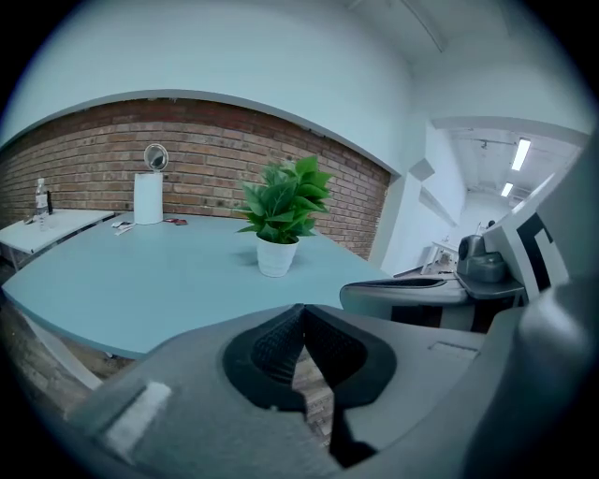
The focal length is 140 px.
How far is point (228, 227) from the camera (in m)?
0.61
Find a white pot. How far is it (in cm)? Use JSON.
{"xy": [275, 256], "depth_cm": 30.2}
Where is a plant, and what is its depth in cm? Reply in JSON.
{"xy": [277, 210], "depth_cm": 26.9}
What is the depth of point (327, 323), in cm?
7.5
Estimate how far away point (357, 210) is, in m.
1.20
